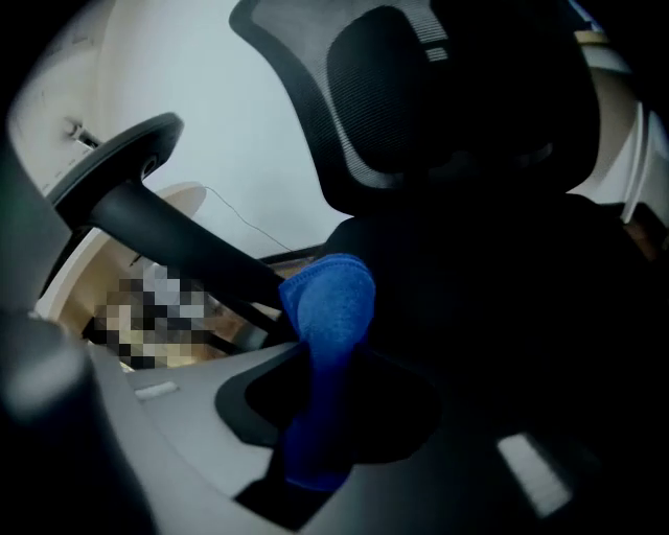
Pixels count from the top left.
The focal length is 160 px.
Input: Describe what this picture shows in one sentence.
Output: A blue piece of fabric sits between the gripper's parts in front of a black office chair with a mesh back and an armrest, with a pale wall behind.
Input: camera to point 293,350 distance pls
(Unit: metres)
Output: 0.081
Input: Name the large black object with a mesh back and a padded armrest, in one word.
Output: Chair
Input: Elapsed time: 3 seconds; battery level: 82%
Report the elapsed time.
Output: 3 seconds
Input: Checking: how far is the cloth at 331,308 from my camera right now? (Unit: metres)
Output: 0.098
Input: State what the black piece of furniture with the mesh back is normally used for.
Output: Sitting on
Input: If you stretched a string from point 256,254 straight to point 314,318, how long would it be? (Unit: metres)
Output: 1.145
